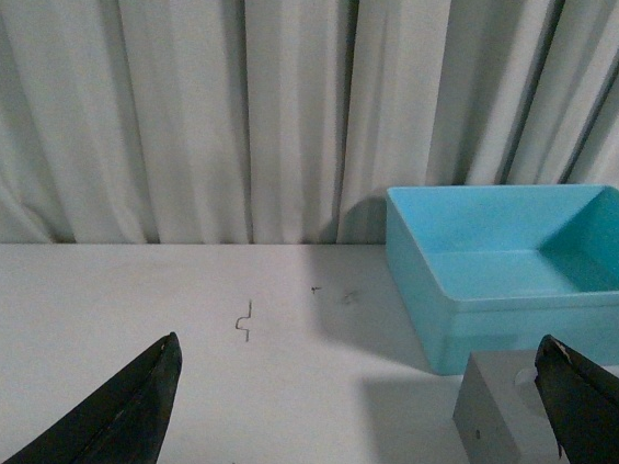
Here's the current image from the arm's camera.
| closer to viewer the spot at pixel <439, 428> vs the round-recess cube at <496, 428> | The round-recess cube at <496, 428>. |
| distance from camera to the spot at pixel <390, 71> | 49.6 cm. |
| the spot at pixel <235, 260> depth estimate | 59.7 cm. |
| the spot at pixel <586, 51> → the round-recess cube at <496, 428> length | 43.8 cm. |
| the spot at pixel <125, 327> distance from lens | 48.0 cm. |
